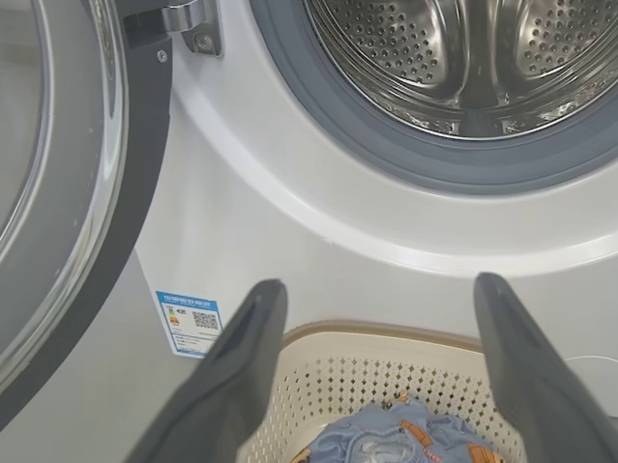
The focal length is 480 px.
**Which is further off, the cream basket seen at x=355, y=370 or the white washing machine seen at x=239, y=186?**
The cream basket

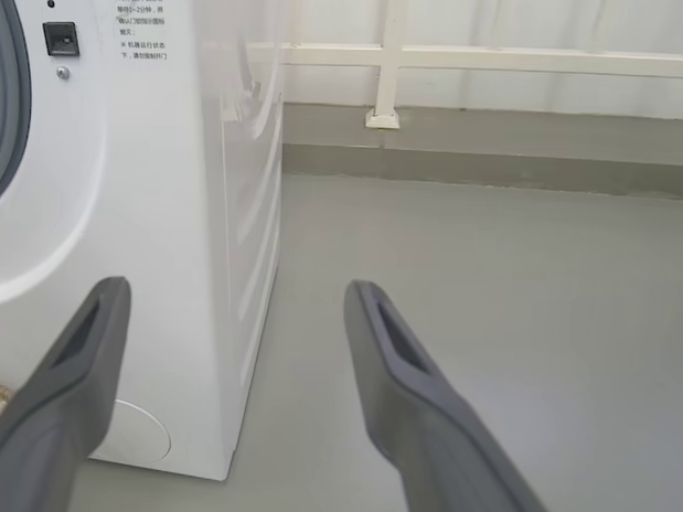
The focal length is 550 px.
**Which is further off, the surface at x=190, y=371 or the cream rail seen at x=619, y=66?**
The cream rail seen at x=619, y=66

